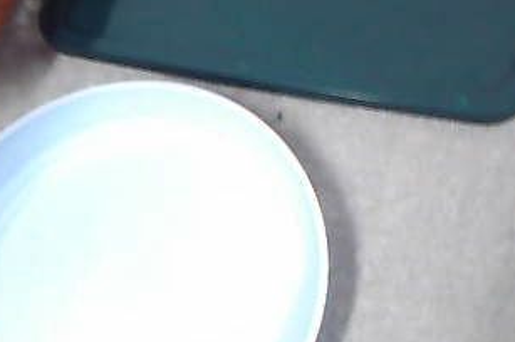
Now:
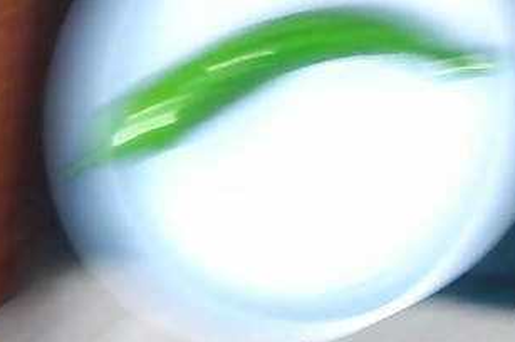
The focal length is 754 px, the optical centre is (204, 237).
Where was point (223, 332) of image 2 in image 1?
[179, 118]
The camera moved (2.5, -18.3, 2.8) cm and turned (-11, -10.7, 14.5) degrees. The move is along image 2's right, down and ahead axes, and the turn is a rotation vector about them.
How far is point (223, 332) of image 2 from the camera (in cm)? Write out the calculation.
In image 1: (179, 118)
Lens distortion: small
Corrected for the turn = (179, 118) rotated by (11, 10.7, -14.5) degrees = (272, -45)
Shift in y = -45 - 332 = -377 px
Pixels from centre = -45 - 237 = -282 px
Depth = (focal length * move down - pixels from centre * move ahead) / shift = (754 * (-18.3) - (-282) * 2.8) / (-377) = (-13798.2 - (-789.6)) / (-377) = -13008.6 / (-377) = 34.5 cm
